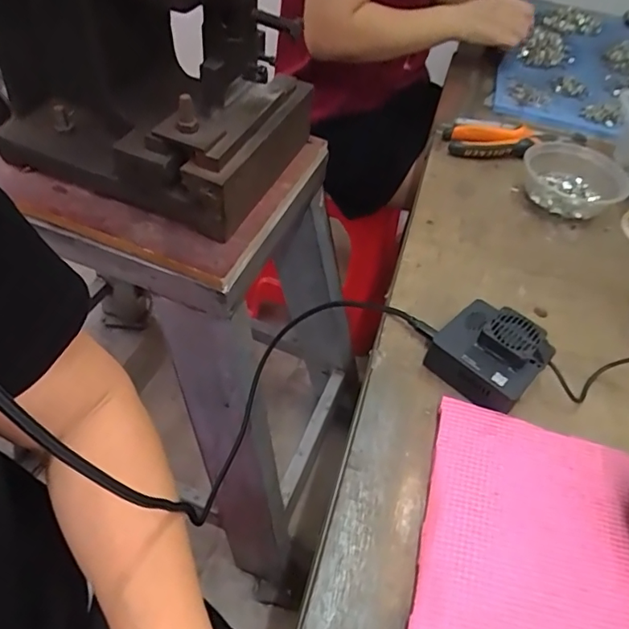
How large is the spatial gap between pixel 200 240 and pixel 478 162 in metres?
0.350

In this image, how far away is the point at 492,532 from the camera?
0.332m

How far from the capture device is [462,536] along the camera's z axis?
0.331 metres

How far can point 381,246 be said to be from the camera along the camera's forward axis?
1.388 meters

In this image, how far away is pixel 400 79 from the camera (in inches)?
36.33

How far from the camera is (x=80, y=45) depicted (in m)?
0.531

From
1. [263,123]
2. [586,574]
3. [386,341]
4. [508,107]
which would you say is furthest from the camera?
[508,107]

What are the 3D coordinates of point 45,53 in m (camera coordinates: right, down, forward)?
(-0.292, -0.283, 0.559)

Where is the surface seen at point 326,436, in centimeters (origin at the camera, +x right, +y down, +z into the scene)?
(2.4, 25.5, 107.5)

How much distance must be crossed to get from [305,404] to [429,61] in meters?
0.758

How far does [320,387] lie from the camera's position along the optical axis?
1.101m

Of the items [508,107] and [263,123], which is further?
[508,107]

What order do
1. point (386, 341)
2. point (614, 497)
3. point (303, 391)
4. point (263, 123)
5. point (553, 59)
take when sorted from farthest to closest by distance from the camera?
1. point (303, 391)
2. point (553, 59)
3. point (263, 123)
4. point (386, 341)
5. point (614, 497)

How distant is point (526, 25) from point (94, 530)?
779 millimetres

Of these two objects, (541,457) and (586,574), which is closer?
(586,574)

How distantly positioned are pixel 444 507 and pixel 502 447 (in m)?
0.066

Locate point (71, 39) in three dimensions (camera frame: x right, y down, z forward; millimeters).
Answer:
(-251, -284, 532)

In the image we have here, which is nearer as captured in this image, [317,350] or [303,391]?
[317,350]

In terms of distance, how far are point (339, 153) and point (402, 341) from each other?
1.951 feet

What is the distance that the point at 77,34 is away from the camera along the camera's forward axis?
52.1 centimetres

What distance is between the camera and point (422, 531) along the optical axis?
0.334 meters

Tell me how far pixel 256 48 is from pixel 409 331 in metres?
0.317

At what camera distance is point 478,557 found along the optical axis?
1.055 ft
